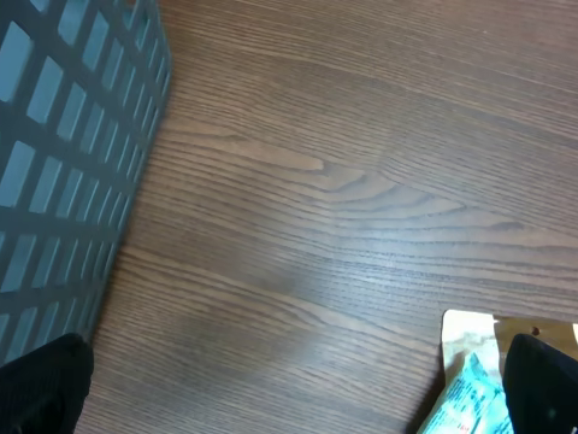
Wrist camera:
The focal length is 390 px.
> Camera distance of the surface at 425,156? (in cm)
35.9
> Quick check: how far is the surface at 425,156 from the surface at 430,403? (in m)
0.216
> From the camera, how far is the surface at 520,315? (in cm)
34.1
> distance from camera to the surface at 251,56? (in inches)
14.5
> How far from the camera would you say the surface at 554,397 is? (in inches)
2.8
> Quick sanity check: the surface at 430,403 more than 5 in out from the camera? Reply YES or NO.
YES
